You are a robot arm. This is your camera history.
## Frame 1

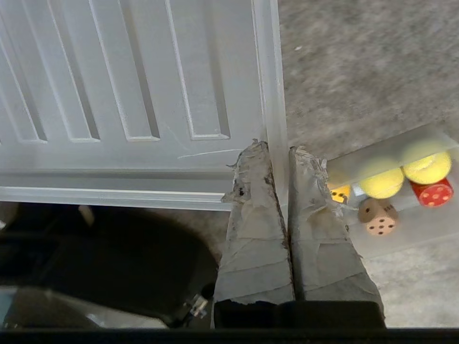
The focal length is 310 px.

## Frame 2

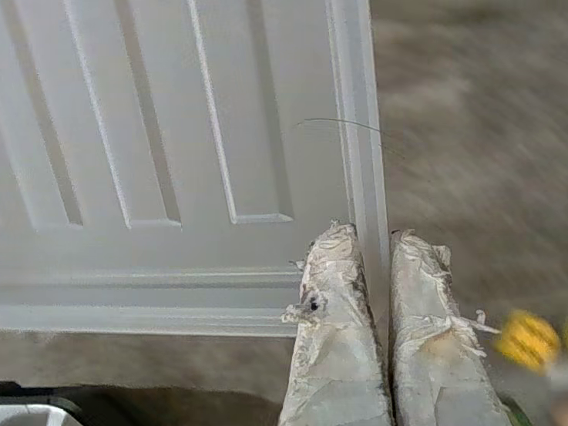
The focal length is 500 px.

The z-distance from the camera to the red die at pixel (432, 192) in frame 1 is 47 centimeters.
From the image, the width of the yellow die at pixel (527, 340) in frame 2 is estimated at 7 centimeters.
